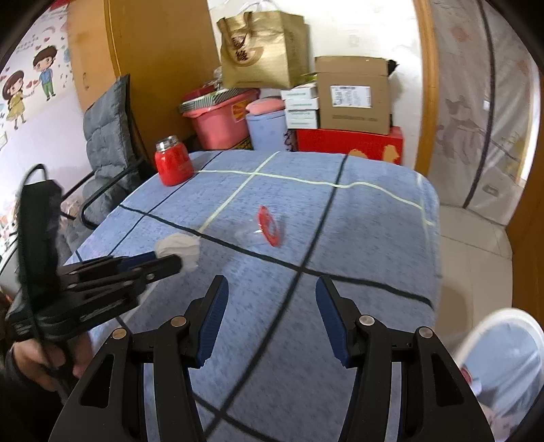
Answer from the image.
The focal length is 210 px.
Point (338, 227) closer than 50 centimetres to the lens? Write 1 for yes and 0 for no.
1
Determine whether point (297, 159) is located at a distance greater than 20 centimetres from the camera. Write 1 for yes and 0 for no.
1
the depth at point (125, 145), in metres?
About 0.468 metres
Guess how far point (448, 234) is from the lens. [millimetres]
About 801 millimetres
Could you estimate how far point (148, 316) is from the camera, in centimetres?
About 19.2 centimetres
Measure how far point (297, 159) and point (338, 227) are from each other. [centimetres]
About 21.4 centimetres
